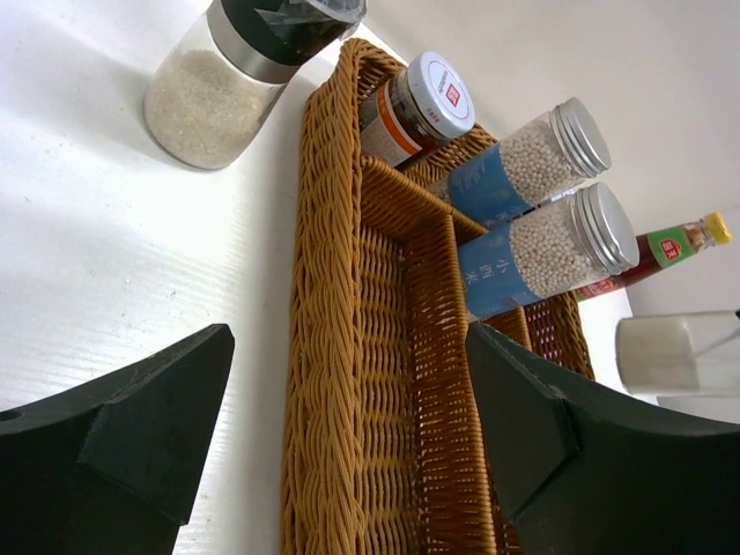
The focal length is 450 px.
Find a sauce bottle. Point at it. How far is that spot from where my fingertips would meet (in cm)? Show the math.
Where the fingertips would meet: pixel (347, 334), depth ≈ 14.9 cm
Sauce bottle: pixel (664, 248), depth ≈ 46.0 cm
Forward = object depth - fingertip depth = 46.0 - 14.9 = 31.1 cm
Right of the fingertips ≈ 31.7 cm
Down from the fingertips ≈ -5.4 cm
Total distance = √(forward² + right² + down²) = √(31.1² + 31.7² + (-5.4)²) = 44.7 cm
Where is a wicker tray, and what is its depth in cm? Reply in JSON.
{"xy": [386, 474], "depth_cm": 27.7}
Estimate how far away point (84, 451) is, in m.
0.073
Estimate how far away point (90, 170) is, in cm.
22.9
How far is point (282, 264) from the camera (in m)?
0.292
